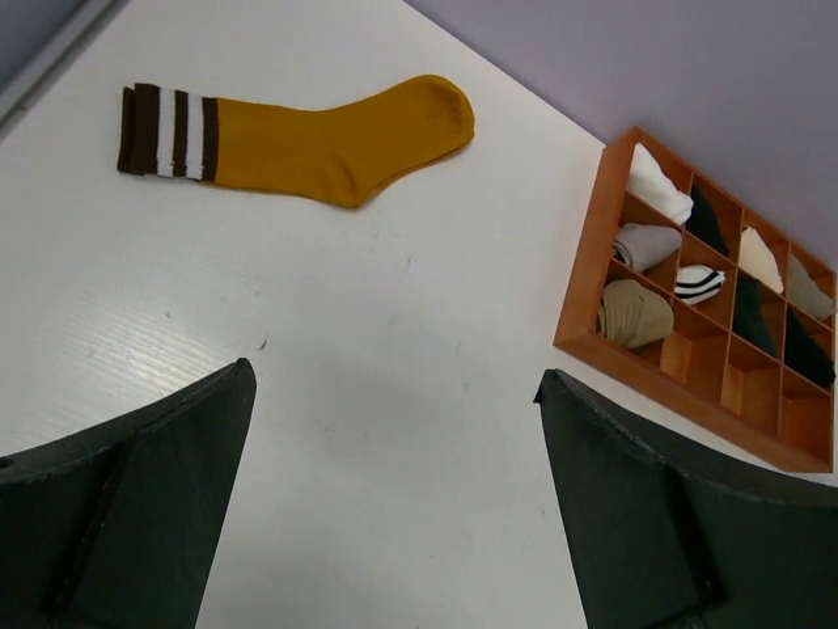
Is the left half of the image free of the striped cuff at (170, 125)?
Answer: no
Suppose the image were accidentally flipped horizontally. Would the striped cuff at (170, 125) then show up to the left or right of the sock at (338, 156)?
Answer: right
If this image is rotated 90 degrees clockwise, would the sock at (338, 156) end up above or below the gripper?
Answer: above
